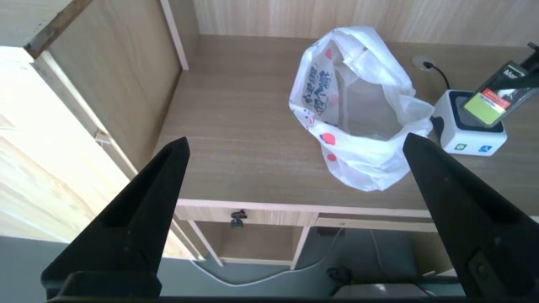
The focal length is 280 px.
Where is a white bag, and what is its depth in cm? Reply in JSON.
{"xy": [356, 108], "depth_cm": 59.3}
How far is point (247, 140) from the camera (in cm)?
54.5
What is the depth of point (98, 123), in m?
0.407
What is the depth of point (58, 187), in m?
0.581
